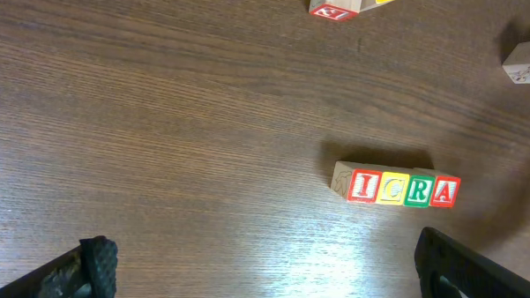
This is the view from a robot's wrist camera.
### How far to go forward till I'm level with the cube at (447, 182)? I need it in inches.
6.3 inches

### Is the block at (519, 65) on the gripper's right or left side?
right

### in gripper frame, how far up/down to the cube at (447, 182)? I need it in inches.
down by 3.0 inches

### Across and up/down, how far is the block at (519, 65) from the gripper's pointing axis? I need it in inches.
right by 10.4 inches, up by 0.9 inches

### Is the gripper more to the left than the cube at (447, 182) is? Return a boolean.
true

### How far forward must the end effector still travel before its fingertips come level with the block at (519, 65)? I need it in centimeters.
22.2 centimeters

